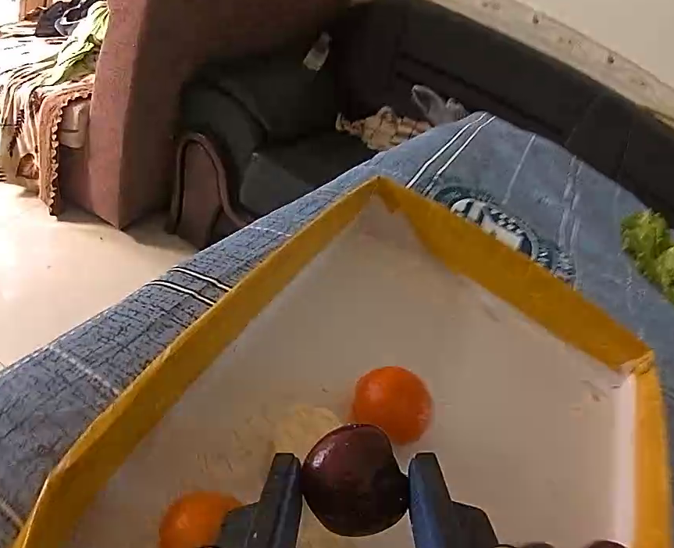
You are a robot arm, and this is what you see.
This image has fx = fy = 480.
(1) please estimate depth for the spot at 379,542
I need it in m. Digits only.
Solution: 0.167
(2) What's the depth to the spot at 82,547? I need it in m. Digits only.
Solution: 0.127
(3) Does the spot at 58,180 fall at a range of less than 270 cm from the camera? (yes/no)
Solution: yes
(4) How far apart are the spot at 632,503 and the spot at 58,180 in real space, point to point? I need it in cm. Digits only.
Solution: 165.0
